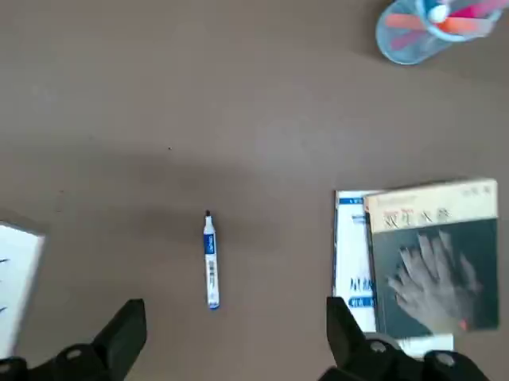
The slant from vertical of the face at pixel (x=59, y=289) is 90°.
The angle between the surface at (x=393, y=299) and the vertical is 85°.
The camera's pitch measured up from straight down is 6°.
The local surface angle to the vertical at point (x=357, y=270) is 87°.
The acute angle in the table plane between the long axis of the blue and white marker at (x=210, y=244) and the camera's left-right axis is 89°.
